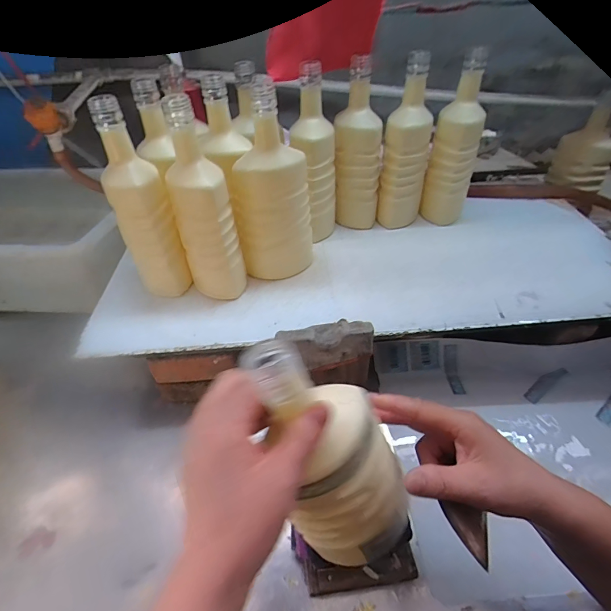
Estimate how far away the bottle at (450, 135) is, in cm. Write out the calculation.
Opposite edges: (479, 46), (438, 225)
Real span ≈ 28.7 cm
Apparent span = √((479 - 438)² + (225 - 46)²) = 184 px
Focal length ≈ 360 px
Distance = focal length × real span / apparent span = 360 × 28.7 / 184 = 56.2 cm
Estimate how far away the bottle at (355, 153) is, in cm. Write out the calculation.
Opposite edges: (358, 55), (358, 230)
Real span ≈ 27.9 cm
Apparent span = 230 - 55 = 175 px
Distance = focal length × real span / apparent span = 360 × 27.9 / 175 = 57.4 cm
